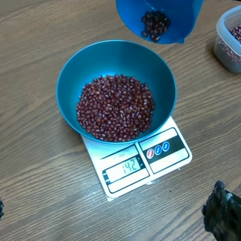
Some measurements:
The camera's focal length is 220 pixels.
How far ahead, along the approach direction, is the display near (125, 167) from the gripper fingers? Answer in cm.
20.6 centimetres.
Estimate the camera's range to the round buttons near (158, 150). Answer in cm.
35.1 centimetres.
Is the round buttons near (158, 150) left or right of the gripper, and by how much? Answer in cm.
8.3 centimetres to the right.
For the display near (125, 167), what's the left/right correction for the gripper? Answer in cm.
2.9 centimetres to the right.
